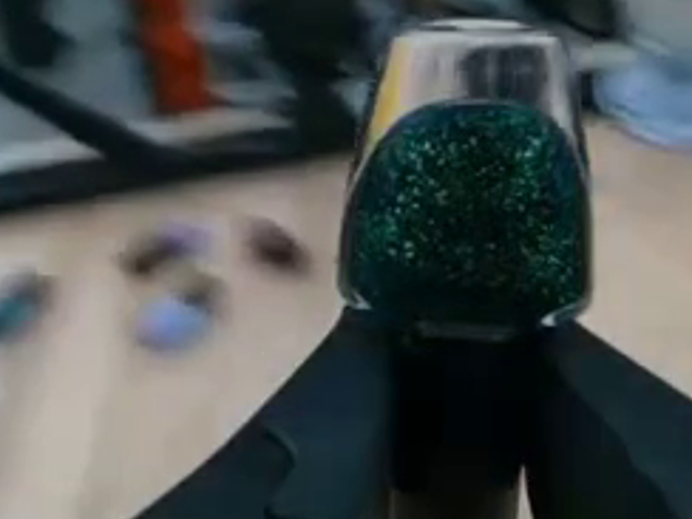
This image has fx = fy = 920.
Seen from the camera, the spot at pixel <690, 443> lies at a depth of 0.072 m.
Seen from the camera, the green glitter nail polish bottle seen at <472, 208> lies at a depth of 0.090 m.
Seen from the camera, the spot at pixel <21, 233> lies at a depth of 0.682 m.
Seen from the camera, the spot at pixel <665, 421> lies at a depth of 0.076 m.
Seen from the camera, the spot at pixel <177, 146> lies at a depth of 0.743 m.
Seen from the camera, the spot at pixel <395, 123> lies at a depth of 0.093 m.
